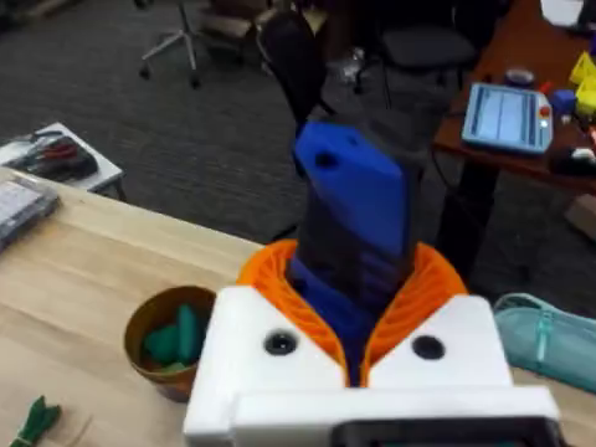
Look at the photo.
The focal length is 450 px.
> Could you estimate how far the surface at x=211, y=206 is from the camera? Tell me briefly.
Roughly 6.7 ft.
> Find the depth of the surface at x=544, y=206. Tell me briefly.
Roughly 6.4 ft from the viewpoint.
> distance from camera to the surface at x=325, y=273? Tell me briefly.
Close to 0.5 ft.
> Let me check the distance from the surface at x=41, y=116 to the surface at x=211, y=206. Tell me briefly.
Somewhere around 4.2 ft.
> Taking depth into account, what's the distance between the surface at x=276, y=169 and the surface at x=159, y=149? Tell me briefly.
roughly 2.0 ft
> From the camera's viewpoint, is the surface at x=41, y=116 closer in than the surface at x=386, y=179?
no
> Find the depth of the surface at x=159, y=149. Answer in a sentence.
I'd estimate 7.6 ft.
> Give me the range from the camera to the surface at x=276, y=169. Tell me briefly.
Somewhere near 7.2 ft.
